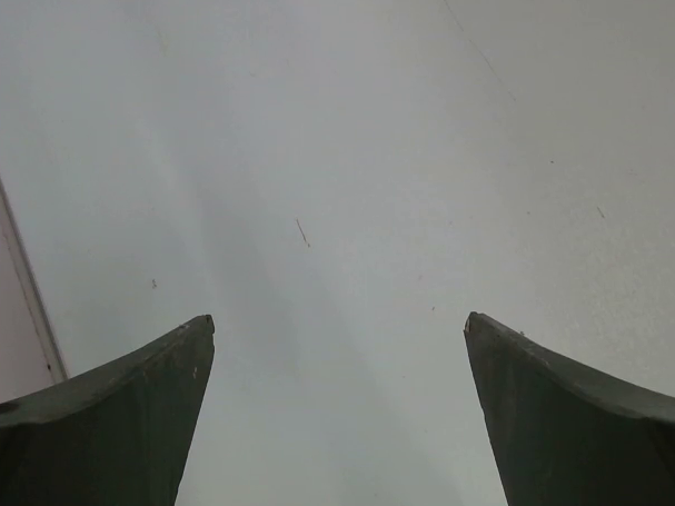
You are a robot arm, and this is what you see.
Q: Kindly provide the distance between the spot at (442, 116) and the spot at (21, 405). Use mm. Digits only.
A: 332
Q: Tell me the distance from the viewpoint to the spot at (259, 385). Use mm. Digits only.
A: 356
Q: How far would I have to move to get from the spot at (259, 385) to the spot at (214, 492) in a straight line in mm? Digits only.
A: 99
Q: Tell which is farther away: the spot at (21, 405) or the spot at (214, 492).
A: spot at (214, 492)
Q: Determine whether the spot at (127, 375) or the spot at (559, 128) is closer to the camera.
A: spot at (127, 375)
